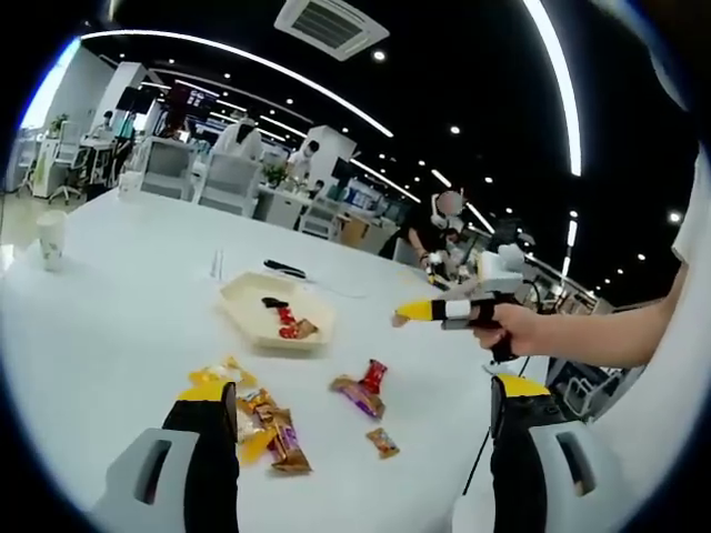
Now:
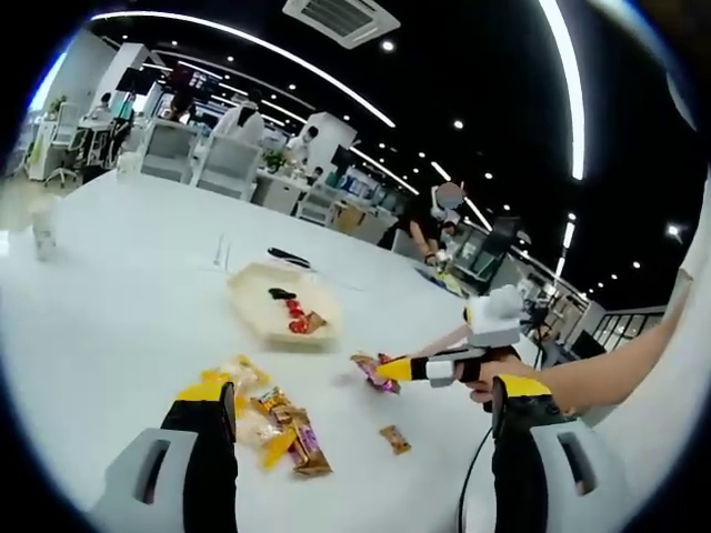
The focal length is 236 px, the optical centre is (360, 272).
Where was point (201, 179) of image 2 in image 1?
[203, 196]
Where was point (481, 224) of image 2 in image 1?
[485, 229]
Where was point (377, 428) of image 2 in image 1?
[363, 431]
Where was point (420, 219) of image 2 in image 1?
[418, 225]
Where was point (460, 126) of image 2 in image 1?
[457, 131]
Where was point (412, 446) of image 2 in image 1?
[400, 450]
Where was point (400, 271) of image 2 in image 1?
[399, 279]
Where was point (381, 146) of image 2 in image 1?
[381, 156]
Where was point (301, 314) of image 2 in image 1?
[292, 321]
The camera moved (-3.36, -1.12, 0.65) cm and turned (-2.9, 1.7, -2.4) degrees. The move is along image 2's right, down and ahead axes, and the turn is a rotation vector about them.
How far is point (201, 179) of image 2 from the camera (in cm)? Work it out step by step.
Same point in image 1: (203, 196)
Lens distortion: too large to triangulate
Depth ≈ 136.2 cm
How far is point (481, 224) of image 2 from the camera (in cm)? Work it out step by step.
Same point in image 1: (485, 229)
Lens distortion: too large to triangulate
Depth ≈ 504.3 cm
